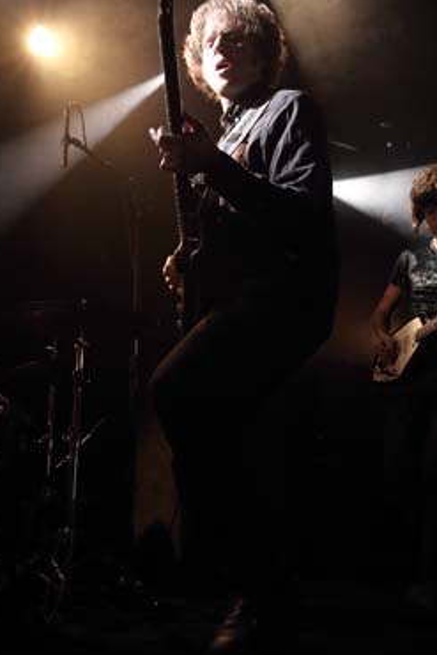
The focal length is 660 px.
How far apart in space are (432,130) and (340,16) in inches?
54.5

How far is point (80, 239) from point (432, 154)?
3250 mm

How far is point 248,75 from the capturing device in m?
2.46

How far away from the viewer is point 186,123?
2.22m

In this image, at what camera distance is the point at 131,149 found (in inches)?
240

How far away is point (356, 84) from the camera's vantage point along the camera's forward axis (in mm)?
5783

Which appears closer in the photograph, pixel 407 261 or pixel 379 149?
pixel 407 261

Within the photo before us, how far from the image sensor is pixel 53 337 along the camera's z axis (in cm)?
379

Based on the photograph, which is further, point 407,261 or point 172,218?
point 172,218

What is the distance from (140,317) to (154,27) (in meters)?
3.12

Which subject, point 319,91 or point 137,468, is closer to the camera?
point 137,468

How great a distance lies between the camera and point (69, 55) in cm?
574

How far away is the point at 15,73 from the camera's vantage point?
18.6 feet

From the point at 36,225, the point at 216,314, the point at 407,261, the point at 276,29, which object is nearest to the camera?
the point at 216,314

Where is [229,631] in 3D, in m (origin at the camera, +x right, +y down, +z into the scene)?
(0.03, 0.91, 1.92)

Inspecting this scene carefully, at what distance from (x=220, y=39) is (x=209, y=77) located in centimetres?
17

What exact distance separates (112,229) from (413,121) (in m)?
2.77

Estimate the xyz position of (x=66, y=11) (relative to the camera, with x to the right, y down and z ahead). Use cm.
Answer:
(-122, -249, 545)

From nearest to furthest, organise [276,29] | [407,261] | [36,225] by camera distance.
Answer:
[276,29] < [407,261] < [36,225]

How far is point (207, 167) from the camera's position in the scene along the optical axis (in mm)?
1936

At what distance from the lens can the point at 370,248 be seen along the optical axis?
254 inches

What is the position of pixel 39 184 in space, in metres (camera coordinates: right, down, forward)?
(-1.53, -1.21, 5.72)

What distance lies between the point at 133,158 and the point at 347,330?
2503mm
